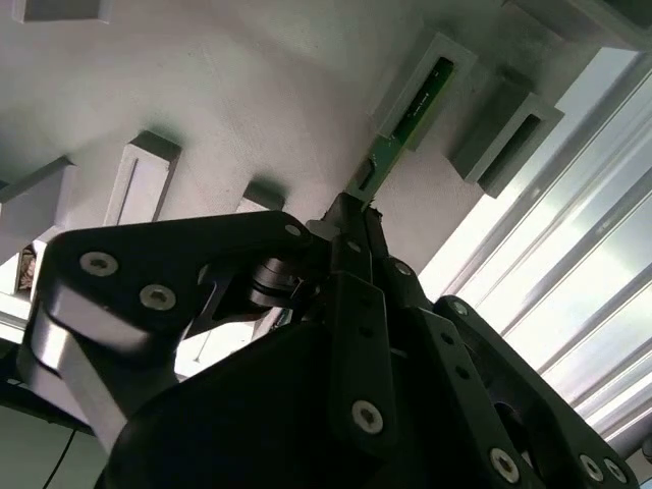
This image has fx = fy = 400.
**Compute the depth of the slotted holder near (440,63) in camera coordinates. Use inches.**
5.0 inches

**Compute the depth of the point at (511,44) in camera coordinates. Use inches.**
5.5 inches

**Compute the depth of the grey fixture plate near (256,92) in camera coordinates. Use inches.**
5.9 inches

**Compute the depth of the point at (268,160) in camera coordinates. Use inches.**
6.5 inches

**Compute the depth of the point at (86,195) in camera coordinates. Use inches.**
6.9 inches

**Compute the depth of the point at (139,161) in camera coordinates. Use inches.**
6.1 inches

